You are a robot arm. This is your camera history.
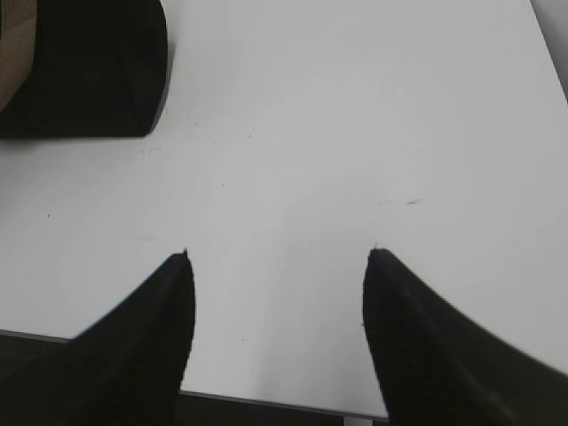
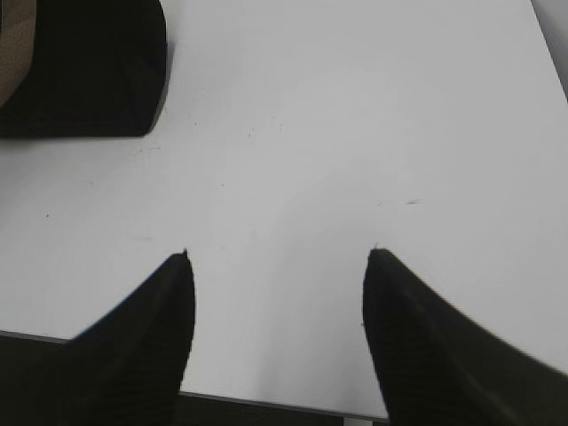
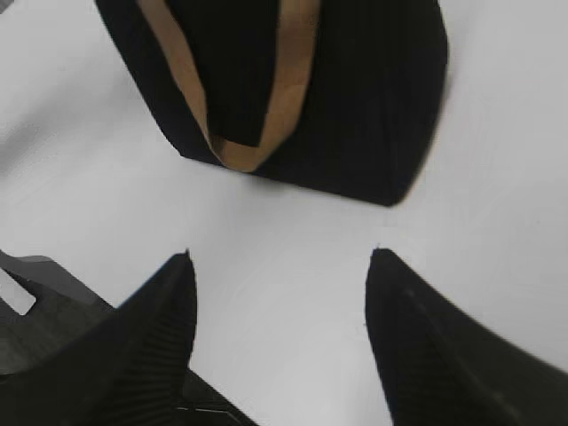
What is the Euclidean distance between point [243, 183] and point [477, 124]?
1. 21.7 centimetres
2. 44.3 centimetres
1. 21.7 centimetres

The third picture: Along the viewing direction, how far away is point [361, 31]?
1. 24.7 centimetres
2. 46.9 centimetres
1. 24.7 centimetres

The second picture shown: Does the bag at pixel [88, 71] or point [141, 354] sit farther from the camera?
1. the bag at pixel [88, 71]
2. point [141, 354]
1. the bag at pixel [88, 71]

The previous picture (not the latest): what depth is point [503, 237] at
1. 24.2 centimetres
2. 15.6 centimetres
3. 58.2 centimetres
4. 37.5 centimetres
4. 37.5 centimetres

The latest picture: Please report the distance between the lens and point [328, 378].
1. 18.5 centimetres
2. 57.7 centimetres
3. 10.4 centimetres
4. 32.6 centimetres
4. 32.6 centimetres

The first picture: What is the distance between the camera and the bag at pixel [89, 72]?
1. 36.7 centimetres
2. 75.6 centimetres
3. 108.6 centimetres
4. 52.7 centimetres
1. 36.7 centimetres

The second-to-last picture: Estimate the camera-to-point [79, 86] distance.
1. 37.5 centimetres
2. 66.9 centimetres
1. 37.5 centimetres

